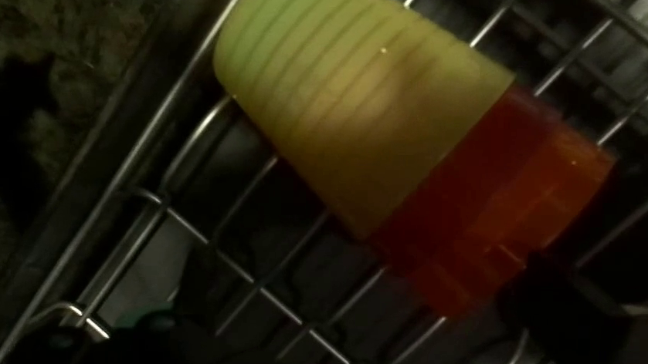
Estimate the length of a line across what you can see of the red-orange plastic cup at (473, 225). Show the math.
True span ≈ 7.1 cm
Opposite edges: (414, 288), (569, 126)
Span in the image = √((569 − 414)² + (288 − 126)²) = 224 px
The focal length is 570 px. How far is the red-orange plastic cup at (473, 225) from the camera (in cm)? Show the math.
Distance from the camera = focal length × true span / span in the image = 570 × 7.1 / 224 = 18.1 cm
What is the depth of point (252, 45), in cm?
18.7
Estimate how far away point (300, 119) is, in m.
0.186
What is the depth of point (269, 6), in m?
0.185
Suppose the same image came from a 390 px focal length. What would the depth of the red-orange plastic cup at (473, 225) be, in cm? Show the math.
Distance from the camera = focal length × true span / span in the image = 390 × 7.1 / 224 = 12.4 cm
